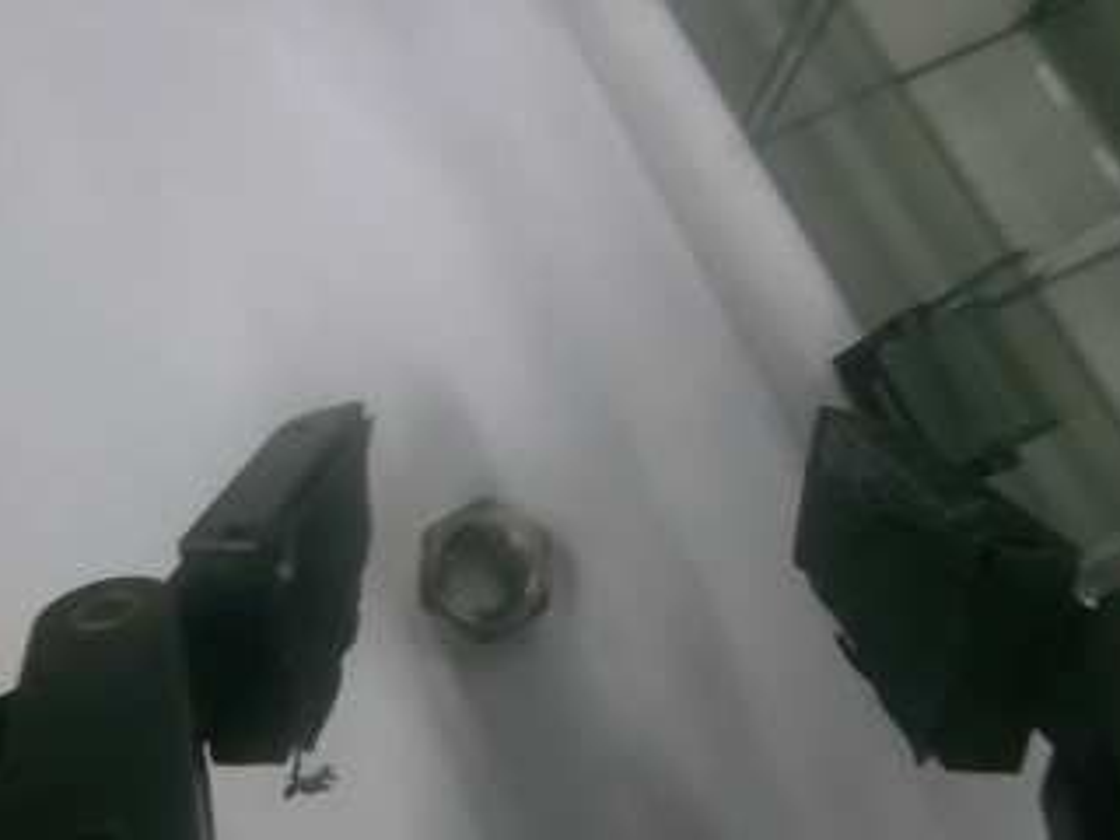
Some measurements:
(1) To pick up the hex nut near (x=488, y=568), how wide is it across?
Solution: 2.1 centimeters.
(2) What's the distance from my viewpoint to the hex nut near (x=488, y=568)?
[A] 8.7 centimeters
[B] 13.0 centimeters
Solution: [B] 13.0 centimeters
